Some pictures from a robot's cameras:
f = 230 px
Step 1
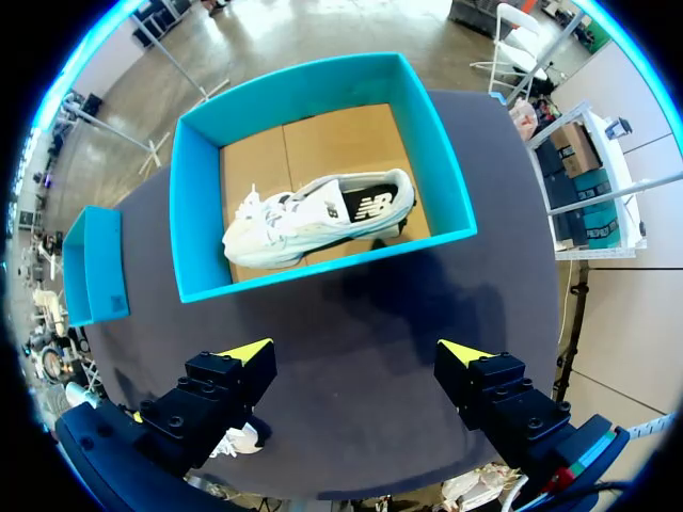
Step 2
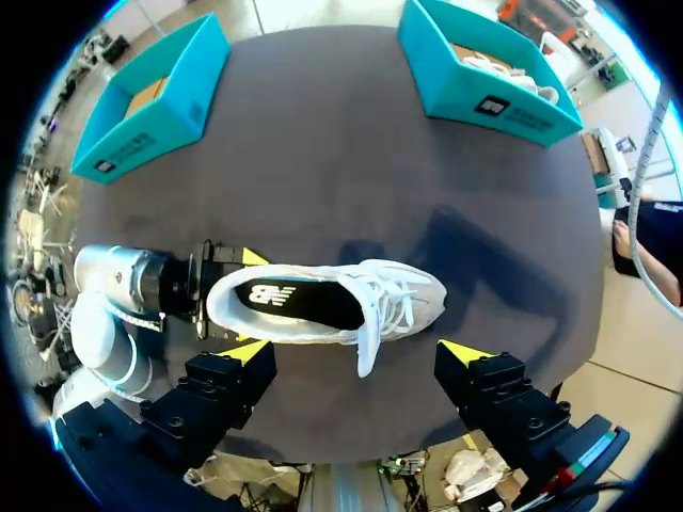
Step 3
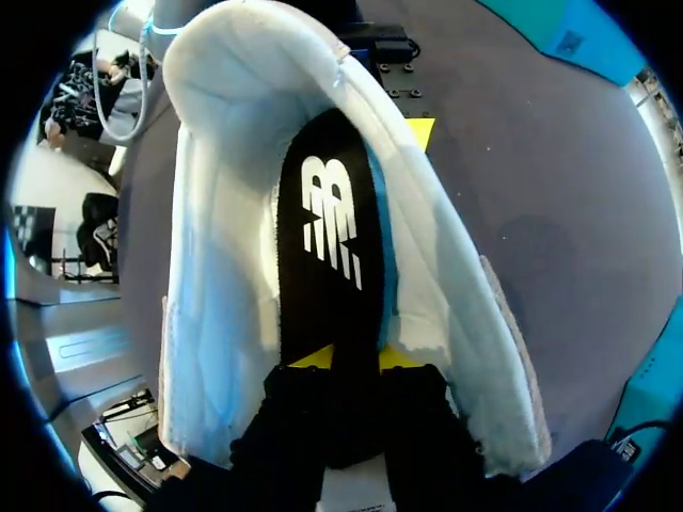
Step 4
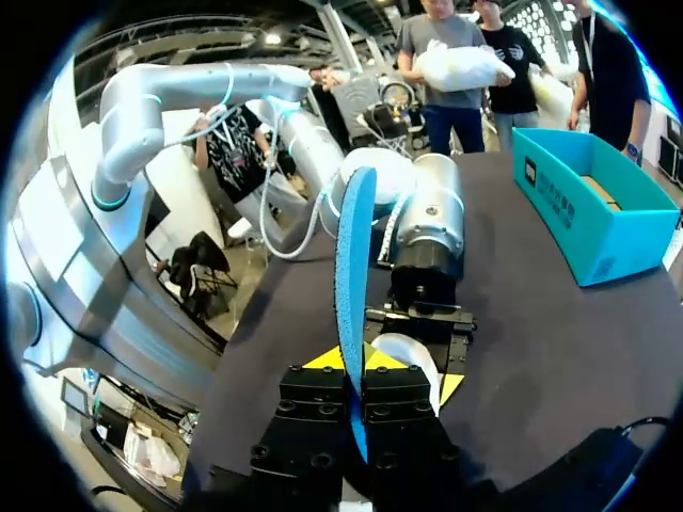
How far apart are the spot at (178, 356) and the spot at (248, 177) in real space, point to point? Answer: Close to 1190mm.
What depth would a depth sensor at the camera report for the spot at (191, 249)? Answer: The camera is 1572mm from the spot at (191, 249).
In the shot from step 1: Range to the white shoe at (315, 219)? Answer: Looks like 252mm.
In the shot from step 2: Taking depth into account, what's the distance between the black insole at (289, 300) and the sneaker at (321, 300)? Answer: Straight line: 41mm.
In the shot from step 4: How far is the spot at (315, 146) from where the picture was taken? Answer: Approximately 395mm.
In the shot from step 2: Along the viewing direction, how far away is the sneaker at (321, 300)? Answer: Roughly 270mm from the viewpoint.
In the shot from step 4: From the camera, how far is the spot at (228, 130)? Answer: Its depth is about 1098mm.
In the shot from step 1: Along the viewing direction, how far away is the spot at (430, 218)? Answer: The spot at (430, 218) sits about 337mm away.
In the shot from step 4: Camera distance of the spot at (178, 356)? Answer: Estimated at 462mm.
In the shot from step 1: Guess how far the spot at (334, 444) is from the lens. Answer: About 361mm.
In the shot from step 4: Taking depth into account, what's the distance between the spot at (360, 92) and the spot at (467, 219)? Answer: Best guess: 2878mm.
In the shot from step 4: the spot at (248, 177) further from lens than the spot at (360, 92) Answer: no
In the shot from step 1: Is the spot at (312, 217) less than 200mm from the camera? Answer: no
